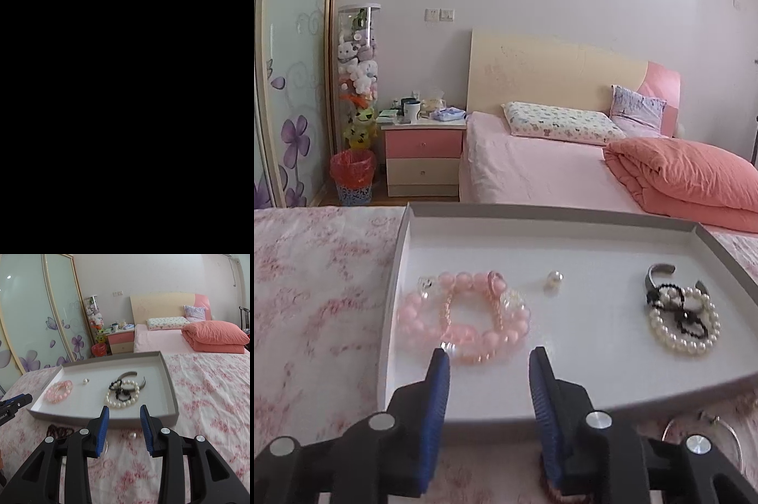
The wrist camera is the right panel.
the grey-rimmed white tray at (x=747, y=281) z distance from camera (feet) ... 1
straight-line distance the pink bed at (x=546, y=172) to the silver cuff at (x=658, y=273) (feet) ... 3
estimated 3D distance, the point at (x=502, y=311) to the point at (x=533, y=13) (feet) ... 7
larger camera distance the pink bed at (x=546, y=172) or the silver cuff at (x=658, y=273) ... pink bed
